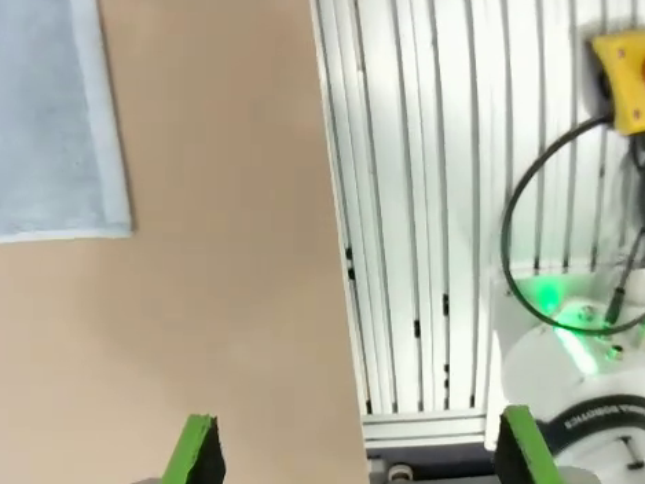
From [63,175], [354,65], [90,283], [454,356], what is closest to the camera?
[63,175]

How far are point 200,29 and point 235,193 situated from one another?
10.1cm

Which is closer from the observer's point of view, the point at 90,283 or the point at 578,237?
the point at 90,283

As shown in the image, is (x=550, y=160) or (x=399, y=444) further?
(x=399, y=444)

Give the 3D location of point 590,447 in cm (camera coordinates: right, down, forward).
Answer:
(21.1, 16.0, 33.0)

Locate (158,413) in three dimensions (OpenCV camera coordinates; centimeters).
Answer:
(-14.2, 14.3, 39.4)

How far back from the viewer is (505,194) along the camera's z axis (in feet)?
1.395

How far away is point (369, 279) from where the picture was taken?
18.82 inches

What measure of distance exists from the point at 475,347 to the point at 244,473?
0.882 ft

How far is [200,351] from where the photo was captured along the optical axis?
0.358m

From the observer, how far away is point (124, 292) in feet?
1.124

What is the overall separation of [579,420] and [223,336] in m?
0.293

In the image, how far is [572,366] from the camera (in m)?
0.399

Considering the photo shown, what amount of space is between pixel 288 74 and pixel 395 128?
16.4 cm

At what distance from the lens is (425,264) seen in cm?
46.3

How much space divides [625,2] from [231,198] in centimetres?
36.0

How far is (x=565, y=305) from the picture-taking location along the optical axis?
0.443 metres

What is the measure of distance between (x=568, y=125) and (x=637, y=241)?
0.124 metres

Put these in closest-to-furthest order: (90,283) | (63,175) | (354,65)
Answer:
1. (63,175)
2. (90,283)
3. (354,65)

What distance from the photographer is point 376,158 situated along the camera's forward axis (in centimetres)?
42.4

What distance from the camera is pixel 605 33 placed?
0.352m

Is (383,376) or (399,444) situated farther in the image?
(399,444)

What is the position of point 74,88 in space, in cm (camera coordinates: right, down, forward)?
(-15.8, -9.9, 28.1)
